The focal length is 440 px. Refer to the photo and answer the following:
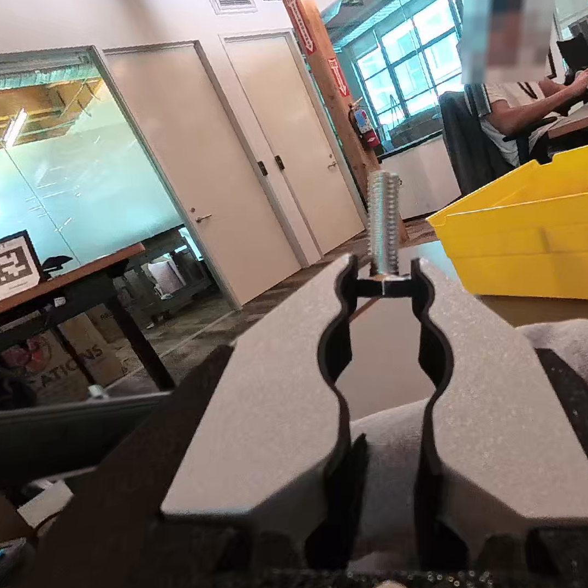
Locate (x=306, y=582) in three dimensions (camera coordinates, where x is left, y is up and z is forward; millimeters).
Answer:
(-2, -34, 52)

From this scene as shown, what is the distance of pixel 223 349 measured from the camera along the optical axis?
99 millimetres

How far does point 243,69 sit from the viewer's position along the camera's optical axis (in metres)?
4.775

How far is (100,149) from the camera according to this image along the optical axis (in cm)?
404.1

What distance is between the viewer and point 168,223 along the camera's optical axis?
4.298 metres

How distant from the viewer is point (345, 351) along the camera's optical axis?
107 millimetres

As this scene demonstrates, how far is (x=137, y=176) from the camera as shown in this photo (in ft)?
13.691

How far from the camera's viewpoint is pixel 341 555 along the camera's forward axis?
0.176 metres

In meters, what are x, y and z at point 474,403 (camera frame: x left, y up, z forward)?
(-0.034, -0.020, 0.075)

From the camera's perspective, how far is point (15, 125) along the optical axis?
12.332 feet

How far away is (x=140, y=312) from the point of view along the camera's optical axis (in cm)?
506.7
